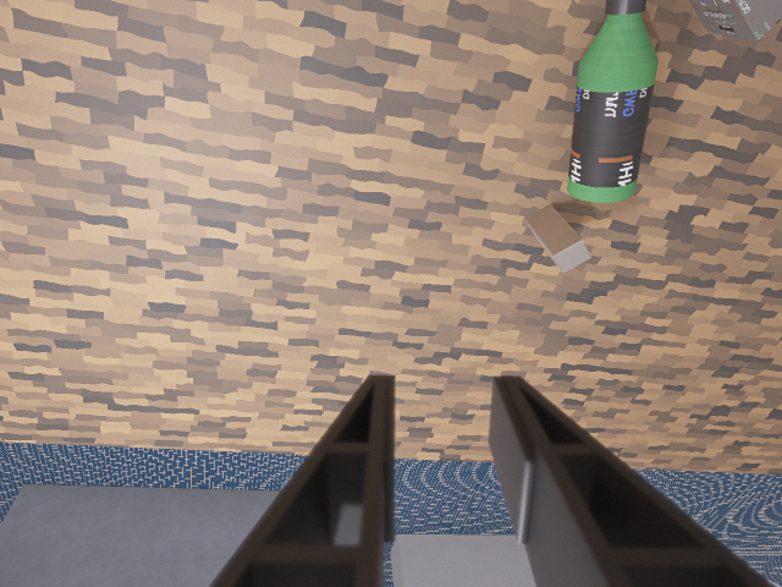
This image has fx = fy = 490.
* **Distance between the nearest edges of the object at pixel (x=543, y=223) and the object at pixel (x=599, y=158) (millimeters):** 24
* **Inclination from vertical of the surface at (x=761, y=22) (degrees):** 90
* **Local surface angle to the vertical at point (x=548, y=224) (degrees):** 0
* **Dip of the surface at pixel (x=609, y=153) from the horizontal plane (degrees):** 23
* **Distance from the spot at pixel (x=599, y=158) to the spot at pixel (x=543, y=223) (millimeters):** 88
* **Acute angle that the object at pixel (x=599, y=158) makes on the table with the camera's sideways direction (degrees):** 83
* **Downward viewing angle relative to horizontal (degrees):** 55
